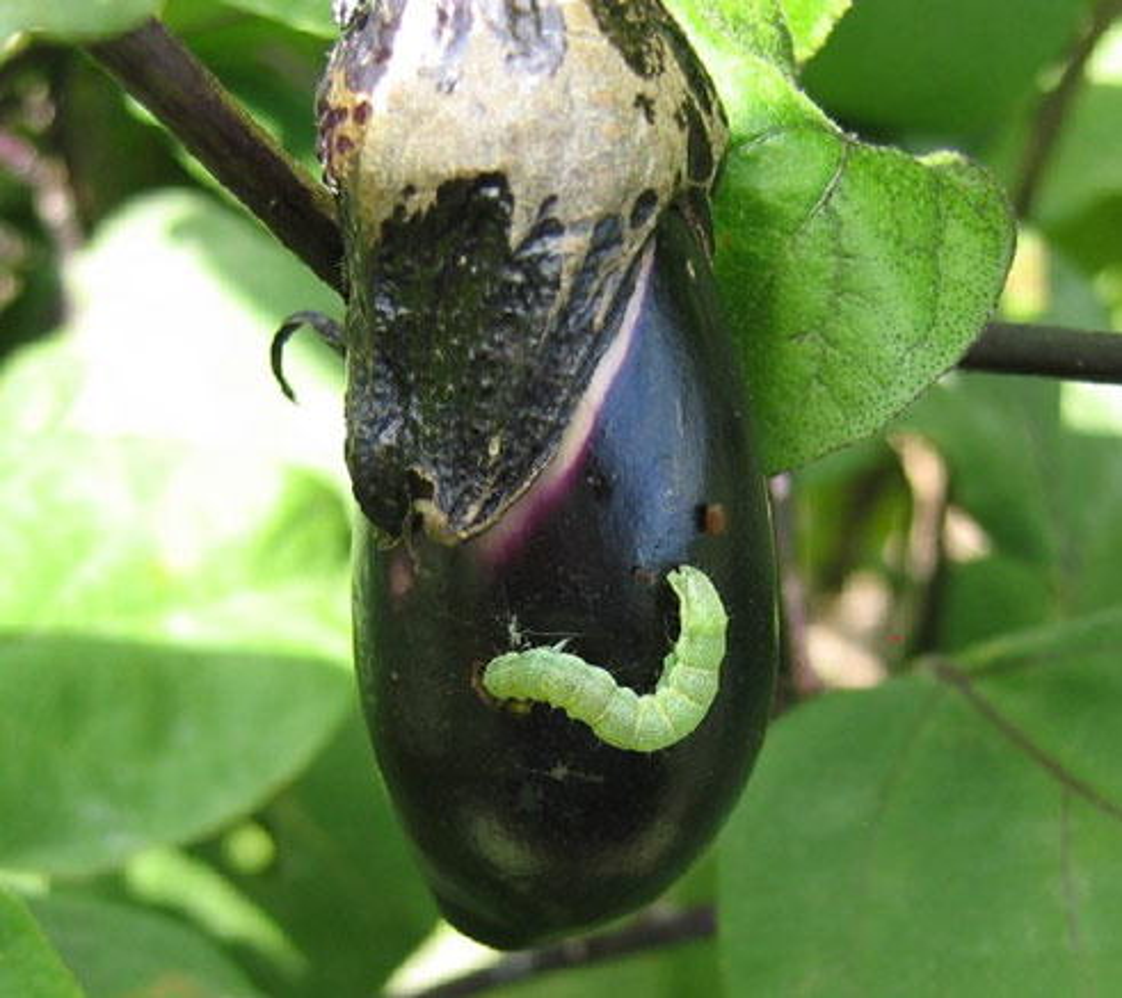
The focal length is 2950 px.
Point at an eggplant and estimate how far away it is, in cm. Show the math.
Location: (615, 610)
Opposite edges: (478, 932), (704, 261)
Span in the image = √((704 − 478)² + (932 − 261)²) = 708 px
Actual span ≈ 8.3 cm
Depth = focal length × actual span ÷ span in the image = 2950 × 8.3 ÷ 708 = 34.6 cm
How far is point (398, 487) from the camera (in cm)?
34.0
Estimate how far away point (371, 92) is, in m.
0.34
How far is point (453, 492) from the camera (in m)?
0.34
